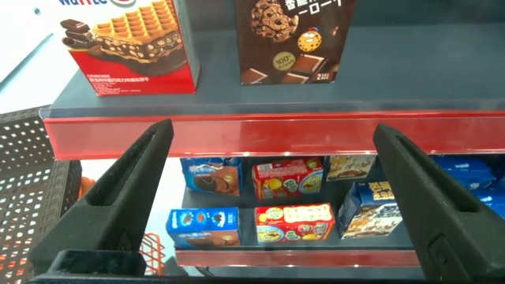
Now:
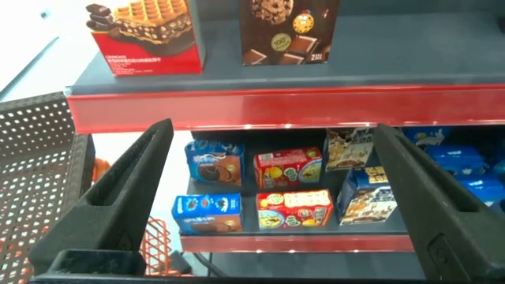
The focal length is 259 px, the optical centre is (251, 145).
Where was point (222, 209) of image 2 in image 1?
[218, 224]
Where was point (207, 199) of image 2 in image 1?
[202, 213]
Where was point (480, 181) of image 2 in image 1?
[489, 197]
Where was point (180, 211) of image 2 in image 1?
[174, 226]
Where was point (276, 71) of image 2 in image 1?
[278, 92]
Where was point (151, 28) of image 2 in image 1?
[136, 46]
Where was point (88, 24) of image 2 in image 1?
[64, 41]
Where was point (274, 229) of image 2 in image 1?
[274, 244]
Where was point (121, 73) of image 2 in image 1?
[106, 93]
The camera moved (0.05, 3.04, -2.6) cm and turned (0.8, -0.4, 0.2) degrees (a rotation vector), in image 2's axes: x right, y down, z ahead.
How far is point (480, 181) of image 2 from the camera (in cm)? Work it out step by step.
Match in image 1: (489, 197)
Lens distortion: small
Corrected for the turn = (489, 197) rotated by (-0.8, 0.4, -0.2) degrees = (493, 200)
Disparity in y = 200 - 181 = 19 px
Pixels from centre = 200 - 145 = 55 px
Depth = (focal length * move down - pixels from centre * move ahead) / disparity = (259 * 3.04 - 55 * (-2.6)) / 19 = (787.36 - (-143)) / 19 = 930.36 / 19 = 49.0 cm
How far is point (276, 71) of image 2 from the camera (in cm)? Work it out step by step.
Match in image 1: (278, 92)
Lens distortion: small
Corrected for the turn = (278, 92) rotated by (-0.8, 0.4, -0.2) degrees = (280, 96)
Disparity in y = 96 - 71 = 25 px
Pixels from centre = 96 - 145 = -49 px
Depth = (focal length * move down - pixels from centre * move ahead) / disparity = (259 * 3.04 - (-49) * (-2.6)) / 25 = (787.36 - 127.4) / 25 = 659.96 / 25 = 26.4 cm
